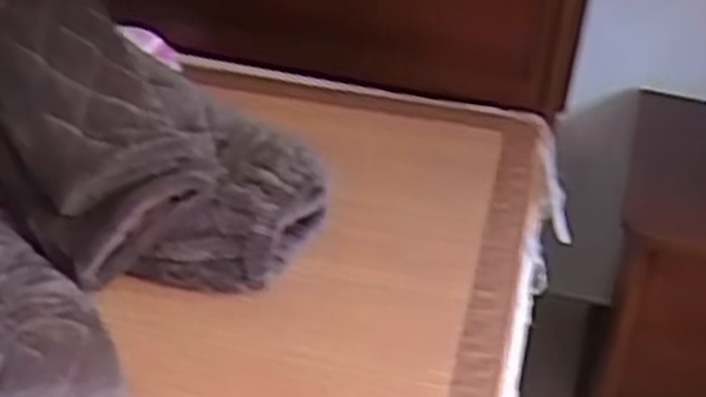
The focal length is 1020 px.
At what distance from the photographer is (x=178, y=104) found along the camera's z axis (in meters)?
1.270

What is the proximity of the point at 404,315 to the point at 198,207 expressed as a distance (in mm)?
253

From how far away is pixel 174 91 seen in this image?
1272mm

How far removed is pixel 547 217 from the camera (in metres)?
1.326

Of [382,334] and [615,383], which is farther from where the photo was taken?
[615,383]

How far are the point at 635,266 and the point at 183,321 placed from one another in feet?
1.740

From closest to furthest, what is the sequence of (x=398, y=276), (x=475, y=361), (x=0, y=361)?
(x=0, y=361) → (x=475, y=361) → (x=398, y=276)

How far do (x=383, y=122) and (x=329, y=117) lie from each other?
0.093 meters

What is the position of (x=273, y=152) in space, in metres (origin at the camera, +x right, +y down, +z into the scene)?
(-0.093, -0.054, 1.186)

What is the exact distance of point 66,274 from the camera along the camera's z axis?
1090mm

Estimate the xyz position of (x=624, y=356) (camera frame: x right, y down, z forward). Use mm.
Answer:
(347, 202, 1320)

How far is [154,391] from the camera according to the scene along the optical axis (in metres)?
1.001

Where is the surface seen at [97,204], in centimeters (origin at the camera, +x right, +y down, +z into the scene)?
(-28.0, 0.7, 110.5)

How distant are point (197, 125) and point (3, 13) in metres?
0.266

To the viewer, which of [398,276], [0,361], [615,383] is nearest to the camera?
[0,361]

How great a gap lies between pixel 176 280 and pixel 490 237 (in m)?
0.379

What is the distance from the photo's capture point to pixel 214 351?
104.8 centimetres

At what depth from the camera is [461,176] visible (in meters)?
1.367

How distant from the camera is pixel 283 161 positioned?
3.857 ft

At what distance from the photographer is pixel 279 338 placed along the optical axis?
1.078 m

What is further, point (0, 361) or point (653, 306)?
point (653, 306)

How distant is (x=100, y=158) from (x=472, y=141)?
51.8cm
